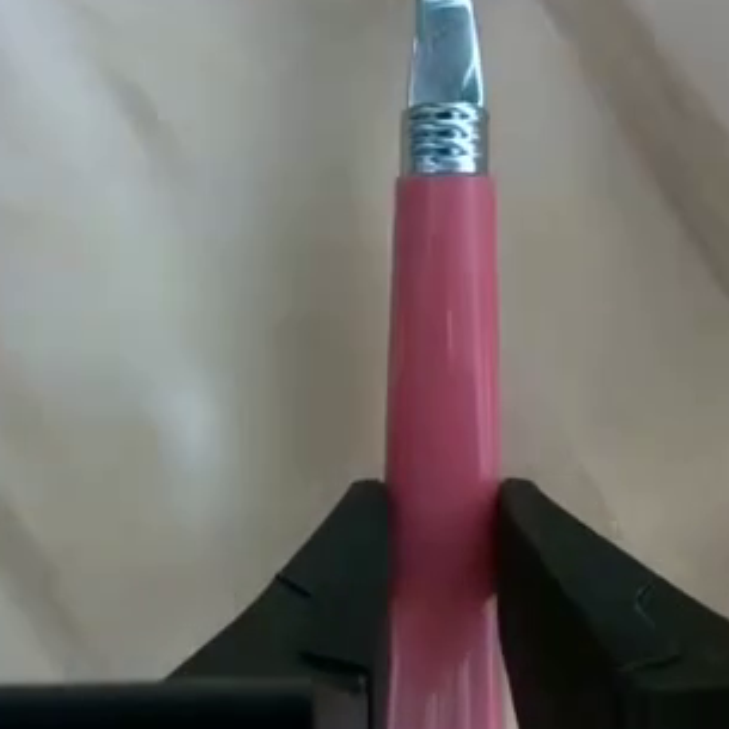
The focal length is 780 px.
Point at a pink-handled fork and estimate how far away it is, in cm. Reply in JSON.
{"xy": [438, 347], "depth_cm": 10.1}
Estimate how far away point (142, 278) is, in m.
0.123
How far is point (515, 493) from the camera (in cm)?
10.0
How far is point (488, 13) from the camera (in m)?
0.125
